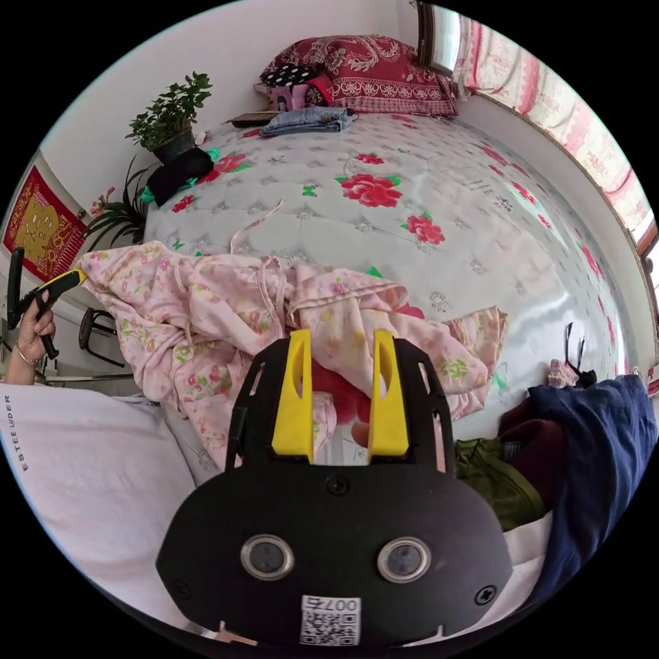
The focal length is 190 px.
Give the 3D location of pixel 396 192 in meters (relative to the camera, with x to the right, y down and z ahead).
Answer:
(0.157, -0.336, 0.365)

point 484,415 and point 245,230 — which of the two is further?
point 245,230

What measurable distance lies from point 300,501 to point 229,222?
1.582ft

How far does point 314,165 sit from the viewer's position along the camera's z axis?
410 millimetres

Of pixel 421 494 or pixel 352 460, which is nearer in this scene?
pixel 421 494

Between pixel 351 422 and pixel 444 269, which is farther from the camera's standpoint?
pixel 444 269

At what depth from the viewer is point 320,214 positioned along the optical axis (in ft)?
1.13

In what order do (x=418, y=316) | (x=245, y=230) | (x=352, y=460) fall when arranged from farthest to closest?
(x=245, y=230) → (x=418, y=316) → (x=352, y=460)

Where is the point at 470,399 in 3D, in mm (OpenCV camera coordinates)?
(192, 87, 213)

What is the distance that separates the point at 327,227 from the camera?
0.33 metres

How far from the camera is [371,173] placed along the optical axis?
0.39m

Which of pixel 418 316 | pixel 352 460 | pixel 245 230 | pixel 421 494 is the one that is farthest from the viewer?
pixel 245 230

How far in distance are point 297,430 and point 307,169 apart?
1.933ft

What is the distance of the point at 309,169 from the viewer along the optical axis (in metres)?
0.41

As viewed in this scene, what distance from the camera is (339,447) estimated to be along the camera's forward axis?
8.28 inches

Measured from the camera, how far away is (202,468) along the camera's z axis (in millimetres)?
208

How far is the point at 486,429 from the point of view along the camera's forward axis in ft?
0.70

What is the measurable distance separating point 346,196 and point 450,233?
23.8cm

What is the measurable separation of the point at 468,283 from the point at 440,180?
0.37 metres

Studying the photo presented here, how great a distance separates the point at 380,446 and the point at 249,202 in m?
0.51

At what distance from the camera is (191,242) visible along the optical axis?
342mm

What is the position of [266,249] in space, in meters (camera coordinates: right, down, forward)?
(-0.116, -0.156, 0.320)

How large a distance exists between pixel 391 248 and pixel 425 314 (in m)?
0.13
